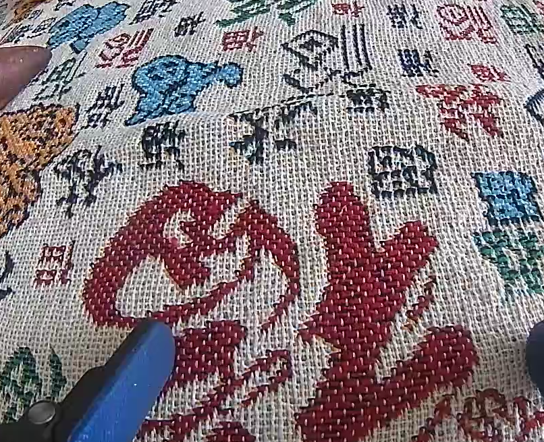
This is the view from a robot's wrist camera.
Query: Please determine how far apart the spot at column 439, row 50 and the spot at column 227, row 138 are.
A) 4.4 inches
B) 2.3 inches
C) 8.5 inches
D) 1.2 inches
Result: A
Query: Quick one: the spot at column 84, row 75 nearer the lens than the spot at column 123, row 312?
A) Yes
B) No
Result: B
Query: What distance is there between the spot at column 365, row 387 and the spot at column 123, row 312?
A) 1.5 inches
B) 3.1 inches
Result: B
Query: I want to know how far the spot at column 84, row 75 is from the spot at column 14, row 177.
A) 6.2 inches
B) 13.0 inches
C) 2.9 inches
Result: C
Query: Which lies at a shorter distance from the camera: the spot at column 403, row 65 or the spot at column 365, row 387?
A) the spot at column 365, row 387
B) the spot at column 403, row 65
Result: A
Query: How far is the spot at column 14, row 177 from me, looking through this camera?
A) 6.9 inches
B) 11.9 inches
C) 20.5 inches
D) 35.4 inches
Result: A
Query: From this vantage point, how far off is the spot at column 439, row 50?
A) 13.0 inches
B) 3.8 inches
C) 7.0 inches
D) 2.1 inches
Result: C
